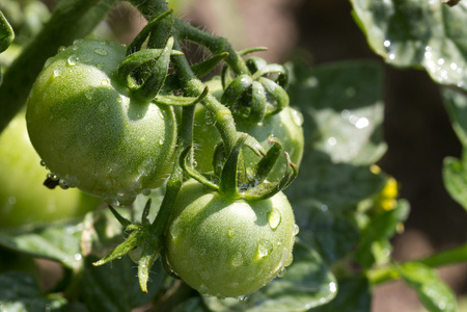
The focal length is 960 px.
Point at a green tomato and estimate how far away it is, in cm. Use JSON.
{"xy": [99, 125], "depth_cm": 25.4}
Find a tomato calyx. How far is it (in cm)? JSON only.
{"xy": [242, 176], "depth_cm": 26.2}
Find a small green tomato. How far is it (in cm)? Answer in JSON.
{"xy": [228, 240], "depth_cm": 25.5}
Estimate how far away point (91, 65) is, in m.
0.259
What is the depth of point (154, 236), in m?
0.261
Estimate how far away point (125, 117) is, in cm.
25.6
